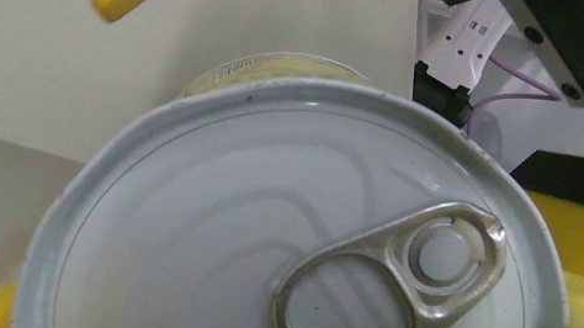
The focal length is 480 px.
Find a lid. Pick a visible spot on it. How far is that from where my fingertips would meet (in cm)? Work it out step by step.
Where the fingertips would meet: pixel (293, 285), depth ≈ 9.4 cm
Lid: pixel (291, 218), depth ≈ 6.6 cm
Forward = object depth - fingertip depth = 6.6 - 9.4 = -2.8 cm
Right of the fingertips ≈ -0.1 cm
Down from the fingertips ≈ -1.9 cm
Straight-line distance = √(forward² + right² + down²) = √((-2.8)² + (-0.1)² + (-1.9)²) = 3.4 cm
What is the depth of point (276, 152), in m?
0.067
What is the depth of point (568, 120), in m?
0.708
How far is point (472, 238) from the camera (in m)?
0.066
